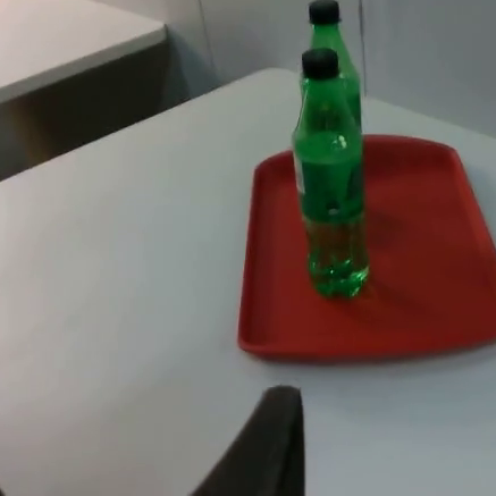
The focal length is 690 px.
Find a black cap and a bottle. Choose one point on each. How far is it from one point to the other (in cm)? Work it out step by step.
Black cap: at (325, 13), depth ≈ 64.0 cm
Bottle: at (327, 135), depth ≈ 57.7 cm
Offset across the image ≈ 12.2 cm
Depth offset = 64.0 - 57.7 = 6.3 cm
Straight-line distance = √(offset across the image² + depth offset²) = √(12.2² + 6.3²) = 13.7 cm
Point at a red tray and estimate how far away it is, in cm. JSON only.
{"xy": [435, 294], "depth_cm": 66.7}
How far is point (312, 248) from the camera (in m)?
0.653
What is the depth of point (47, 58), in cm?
128.1
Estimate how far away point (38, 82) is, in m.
1.233
